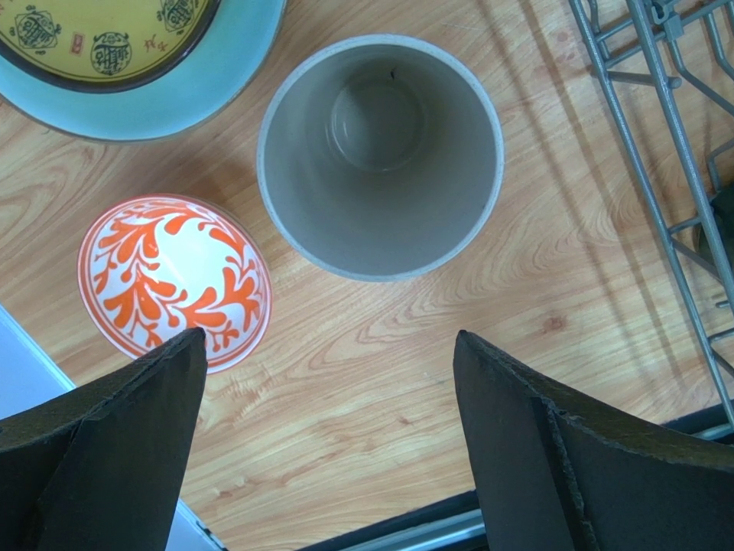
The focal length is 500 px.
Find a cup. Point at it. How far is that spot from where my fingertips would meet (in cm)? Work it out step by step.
Where the fingertips would meet: at (329, 343), depth ≈ 14.9 cm
Cup: at (381, 150), depth ≈ 29.8 cm
Forward = object depth - fingertip depth = 29.8 - 14.9 = 14.9 cm
Right of the fingertips ≈ 3.0 cm
Down from the fingertips ≈ -9.7 cm
Straight-line distance = √(forward² + right² + down²) = √(14.9² + 3.0² + (-9.7)²) = 18.0 cm
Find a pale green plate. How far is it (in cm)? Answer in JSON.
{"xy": [180, 101], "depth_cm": 25.8}
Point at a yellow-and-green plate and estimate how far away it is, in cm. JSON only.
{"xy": [111, 46], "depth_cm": 25.9}
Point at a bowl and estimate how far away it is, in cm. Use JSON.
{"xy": [175, 281], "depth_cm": 33.1}
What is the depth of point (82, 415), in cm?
8.1
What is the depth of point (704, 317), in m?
0.325
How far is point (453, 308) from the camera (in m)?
0.339
